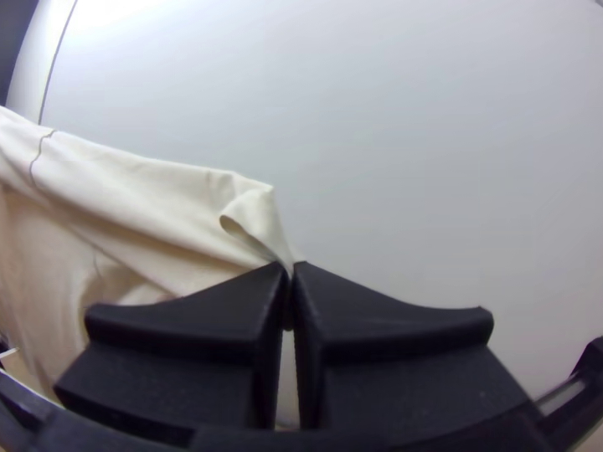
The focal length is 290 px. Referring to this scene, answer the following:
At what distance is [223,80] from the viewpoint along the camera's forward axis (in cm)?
44.7

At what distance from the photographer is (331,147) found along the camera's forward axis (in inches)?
16.91

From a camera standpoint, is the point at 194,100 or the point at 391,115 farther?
the point at 194,100

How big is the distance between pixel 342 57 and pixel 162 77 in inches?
13.98

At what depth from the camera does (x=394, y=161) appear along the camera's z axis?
1.359 ft

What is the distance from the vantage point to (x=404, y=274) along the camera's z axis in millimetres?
435

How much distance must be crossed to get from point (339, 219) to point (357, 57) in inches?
10.38

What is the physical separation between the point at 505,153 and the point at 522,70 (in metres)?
0.160

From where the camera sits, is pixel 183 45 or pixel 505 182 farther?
pixel 183 45

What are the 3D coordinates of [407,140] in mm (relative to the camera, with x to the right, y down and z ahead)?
(163, -127, 405)

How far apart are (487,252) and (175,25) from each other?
73.3cm

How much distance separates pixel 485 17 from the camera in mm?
325

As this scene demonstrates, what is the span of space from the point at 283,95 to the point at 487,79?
1.137 ft

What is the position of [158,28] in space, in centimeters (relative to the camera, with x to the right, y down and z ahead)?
(-31.1, -41.9, 45.7)

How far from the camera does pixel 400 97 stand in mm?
395

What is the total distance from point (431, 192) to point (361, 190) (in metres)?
0.112

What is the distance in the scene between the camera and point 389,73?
39.2 cm

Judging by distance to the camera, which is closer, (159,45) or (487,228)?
(487,228)

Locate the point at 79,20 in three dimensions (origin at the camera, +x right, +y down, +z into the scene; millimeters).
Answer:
(-674, -597, 497)

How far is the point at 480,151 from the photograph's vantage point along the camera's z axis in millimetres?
378

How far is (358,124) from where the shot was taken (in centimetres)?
41.6
